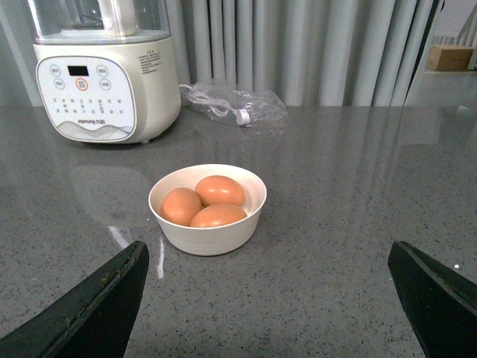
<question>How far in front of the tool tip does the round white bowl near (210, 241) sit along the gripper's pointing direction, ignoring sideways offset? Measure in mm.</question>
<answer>125 millimetres</answer>
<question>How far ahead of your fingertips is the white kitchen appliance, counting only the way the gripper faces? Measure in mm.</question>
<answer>366 millimetres</answer>
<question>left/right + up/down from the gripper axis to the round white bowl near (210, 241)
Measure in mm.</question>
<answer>Left: 34 millimetres; down: 106 millimetres</answer>
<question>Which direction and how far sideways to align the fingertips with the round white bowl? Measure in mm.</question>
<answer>Left: 34 millimetres</answer>
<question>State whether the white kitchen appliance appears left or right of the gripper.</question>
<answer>Left</answer>
